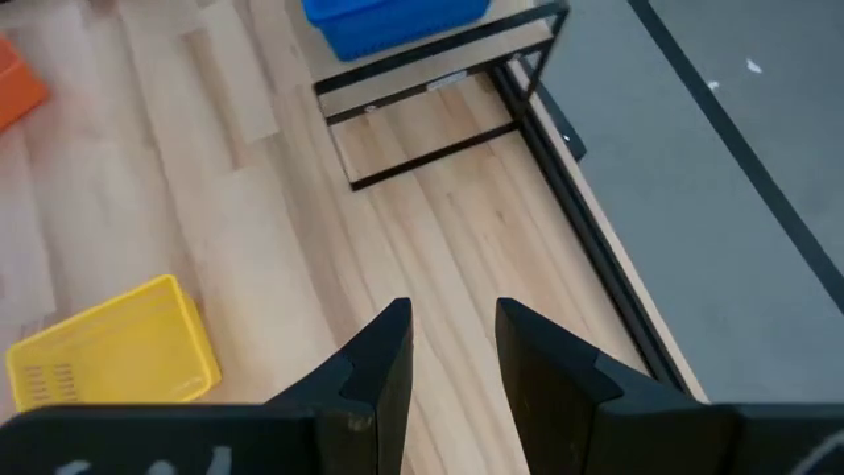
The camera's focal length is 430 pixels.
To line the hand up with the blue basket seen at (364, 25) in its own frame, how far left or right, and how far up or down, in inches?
left: 1.9 in / up: 3.6 in
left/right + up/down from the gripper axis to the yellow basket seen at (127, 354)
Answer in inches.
left: 11.8 in / down: 7.8 in
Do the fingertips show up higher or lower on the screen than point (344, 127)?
lower
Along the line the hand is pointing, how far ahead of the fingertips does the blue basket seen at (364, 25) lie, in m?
0.242 m
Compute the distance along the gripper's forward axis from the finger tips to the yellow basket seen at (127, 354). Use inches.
10.2 in
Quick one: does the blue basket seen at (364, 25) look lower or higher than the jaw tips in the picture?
higher
